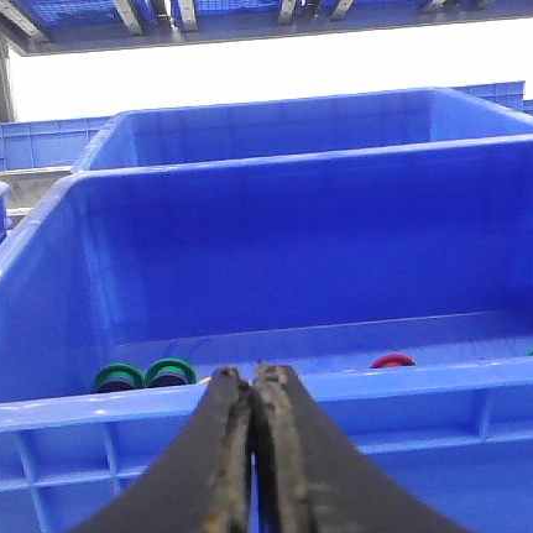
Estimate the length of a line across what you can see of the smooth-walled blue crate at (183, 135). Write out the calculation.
Actual size ~ 43.0 cm
Edges: (91, 142), (511, 110)
Size in the image = sqrt((511 - 91)**2 + (142 - 110)**2) = 421 px
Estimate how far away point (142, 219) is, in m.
0.50
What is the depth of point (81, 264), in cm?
46.7
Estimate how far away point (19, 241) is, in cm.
35.2
